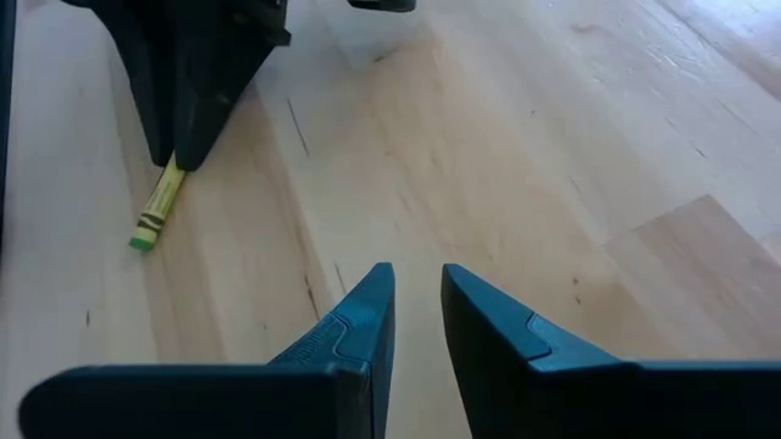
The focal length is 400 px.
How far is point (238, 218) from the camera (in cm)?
16.8
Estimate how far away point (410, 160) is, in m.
0.16
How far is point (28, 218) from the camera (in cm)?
19.2
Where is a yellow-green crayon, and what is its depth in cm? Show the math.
Location: (161, 200)
Endpoints: (139, 248), (175, 164)
Size in the image = √((175 - 139)² + (248 - 164)²) = 91 px
Real size ≈ 4.1 cm
Depth = focal length × real size / size in the image = 400 × 4.1 / 91 = 18.0 cm
